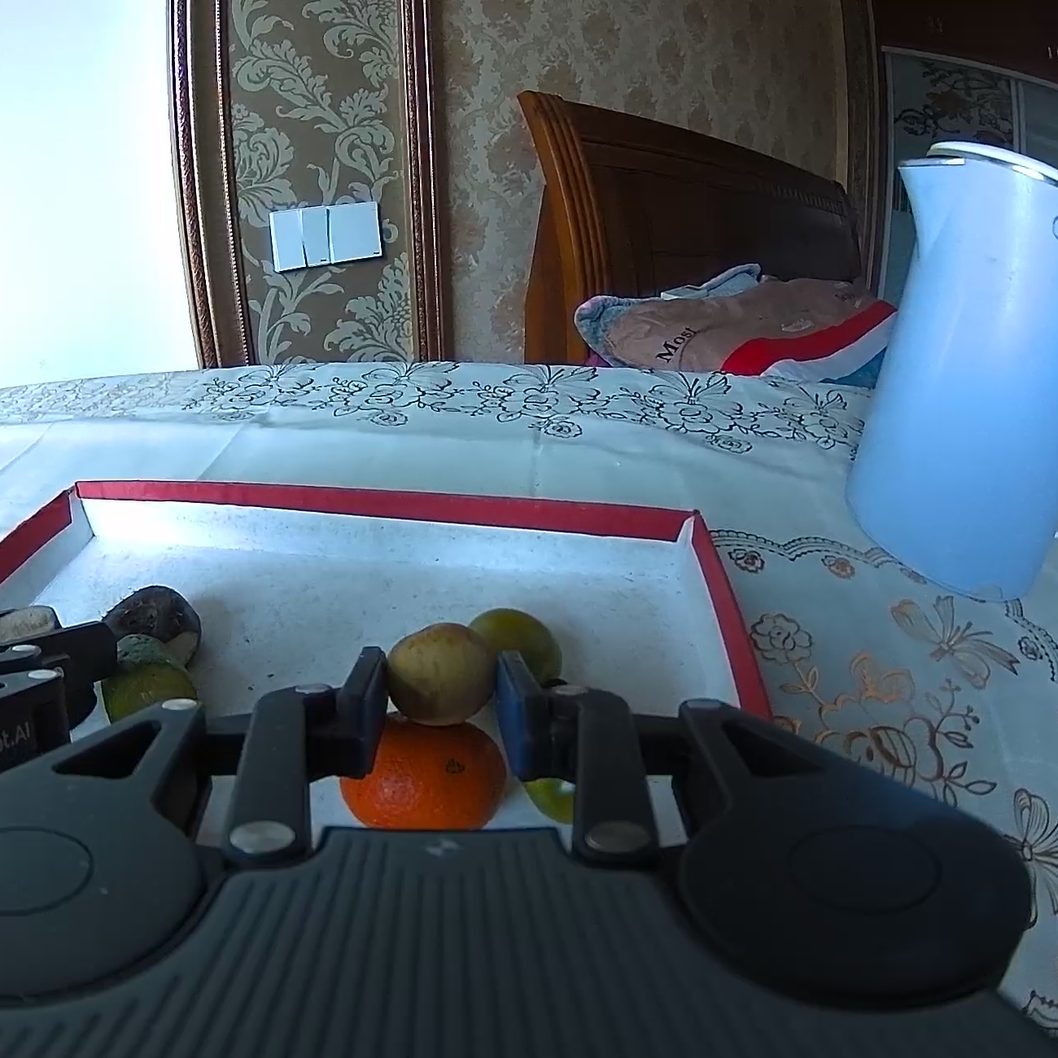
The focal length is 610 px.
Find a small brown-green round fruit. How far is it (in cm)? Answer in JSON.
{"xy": [442, 666], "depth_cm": 13.2}
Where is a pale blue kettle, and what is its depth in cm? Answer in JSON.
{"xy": [930, 465], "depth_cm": 24.0}
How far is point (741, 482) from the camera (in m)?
0.34
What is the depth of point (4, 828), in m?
0.05
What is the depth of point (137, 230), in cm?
68.8
